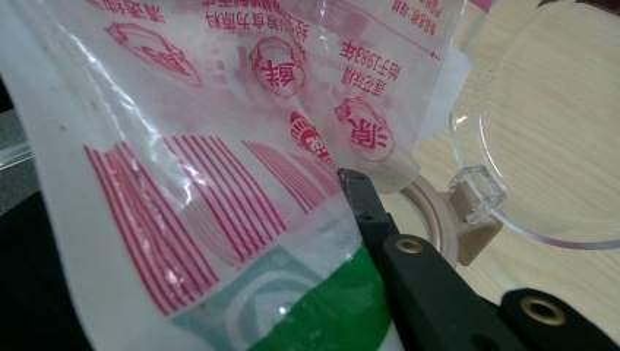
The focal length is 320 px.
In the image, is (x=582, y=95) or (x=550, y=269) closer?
(x=550, y=269)

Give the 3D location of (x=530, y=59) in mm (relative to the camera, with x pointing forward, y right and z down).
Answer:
(332, 232, -122)

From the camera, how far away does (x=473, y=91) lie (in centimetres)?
30.6

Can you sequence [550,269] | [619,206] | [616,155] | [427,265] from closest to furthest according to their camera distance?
[427,265] → [550,269] → [619,206] → [616,155]

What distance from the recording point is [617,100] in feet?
0.954

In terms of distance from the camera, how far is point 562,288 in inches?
7.80

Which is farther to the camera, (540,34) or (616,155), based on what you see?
(540,34)

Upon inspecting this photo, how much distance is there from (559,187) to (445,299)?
250 millimetres

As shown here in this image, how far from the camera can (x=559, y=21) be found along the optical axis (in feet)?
1.212

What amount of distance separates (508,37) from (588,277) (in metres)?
0.273

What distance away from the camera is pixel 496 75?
1.045ft

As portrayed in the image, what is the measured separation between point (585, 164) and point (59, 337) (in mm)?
487

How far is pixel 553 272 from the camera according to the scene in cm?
20.4

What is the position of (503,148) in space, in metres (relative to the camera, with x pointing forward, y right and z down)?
(0.265, 0.163, -0.022)

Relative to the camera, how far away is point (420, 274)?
0.061 meters

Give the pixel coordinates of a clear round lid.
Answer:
(540,138)

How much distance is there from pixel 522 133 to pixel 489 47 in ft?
0.419

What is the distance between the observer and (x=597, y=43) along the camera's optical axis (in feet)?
1.122
